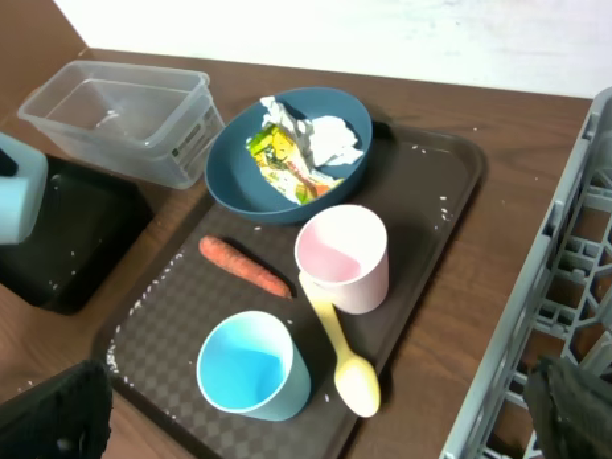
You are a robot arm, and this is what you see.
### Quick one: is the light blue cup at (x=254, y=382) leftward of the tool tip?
yep

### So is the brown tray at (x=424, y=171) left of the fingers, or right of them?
To reach the brown tray at (x=424, y=171), the hand has to go right.

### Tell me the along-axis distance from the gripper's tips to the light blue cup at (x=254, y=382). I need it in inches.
Projected onto the approach axis, the distance from the fingertips to the light blue cup at (x=254, y=382) comes to 8.1 in.

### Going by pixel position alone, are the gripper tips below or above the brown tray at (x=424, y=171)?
In the image, the gripper tips are below the brown tray at (x=424, y=171).

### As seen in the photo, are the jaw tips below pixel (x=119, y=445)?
Nope.

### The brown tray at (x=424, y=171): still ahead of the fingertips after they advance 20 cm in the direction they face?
yep

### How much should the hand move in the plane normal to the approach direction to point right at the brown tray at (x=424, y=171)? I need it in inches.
Aligning the claw with the brown tray at (x=424, y=171) in gripper coordinates takes 4.9 in right and 2.4 in down.

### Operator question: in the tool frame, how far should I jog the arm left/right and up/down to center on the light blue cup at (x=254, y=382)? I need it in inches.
Aligning the claw with the light blue cup at (x=254, y=382) in gripper coordinates takes 1.9 in left and 7.5 in down.

